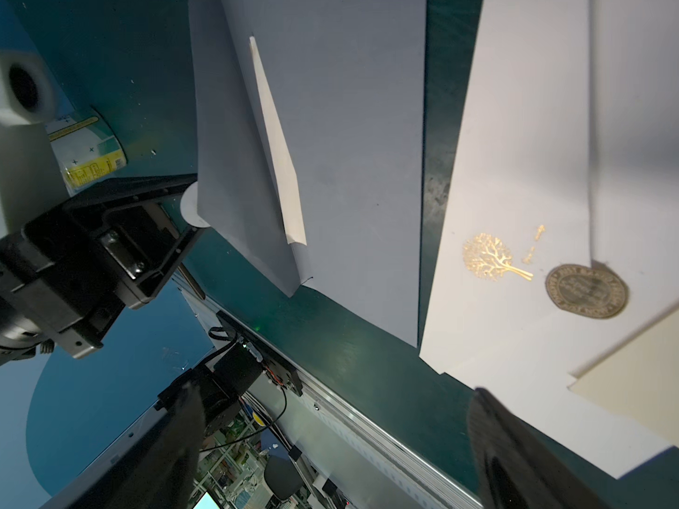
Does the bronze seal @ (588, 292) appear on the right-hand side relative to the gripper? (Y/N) Y
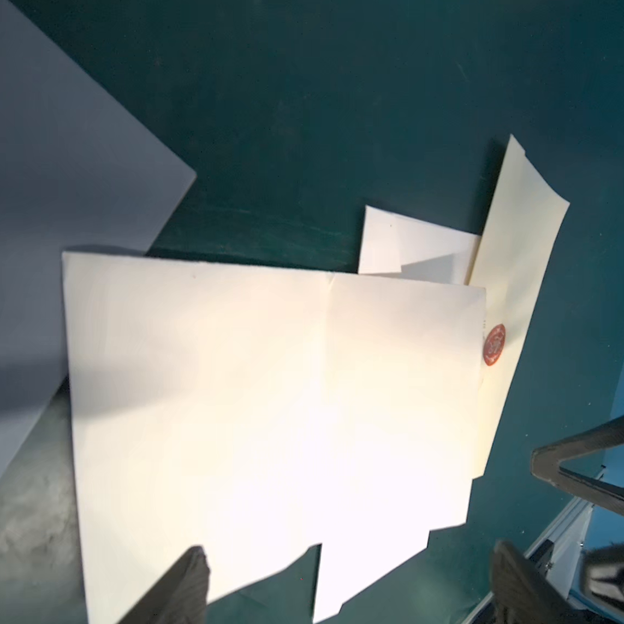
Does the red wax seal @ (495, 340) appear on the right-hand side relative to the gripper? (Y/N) Y
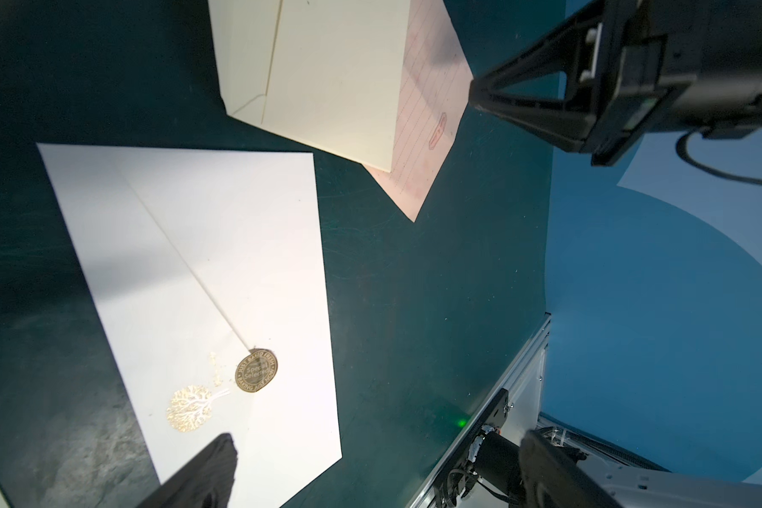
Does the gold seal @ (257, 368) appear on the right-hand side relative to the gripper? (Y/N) N
